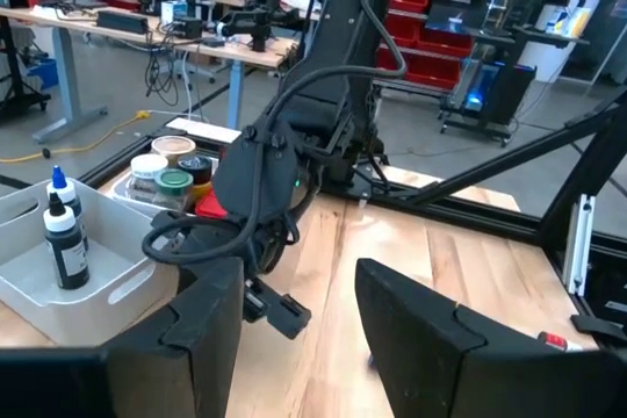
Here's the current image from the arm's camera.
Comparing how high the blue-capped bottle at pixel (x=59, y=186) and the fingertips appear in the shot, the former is higher.
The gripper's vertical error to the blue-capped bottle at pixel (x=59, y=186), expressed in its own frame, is 0.057 m down.
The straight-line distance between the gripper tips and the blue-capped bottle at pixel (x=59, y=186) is 0.384 m.
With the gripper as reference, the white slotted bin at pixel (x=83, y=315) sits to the left.
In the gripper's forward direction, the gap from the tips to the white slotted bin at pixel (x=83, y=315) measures 0.187 m.
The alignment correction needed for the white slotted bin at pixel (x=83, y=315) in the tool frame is 0.177 m left and 0.146 m down.
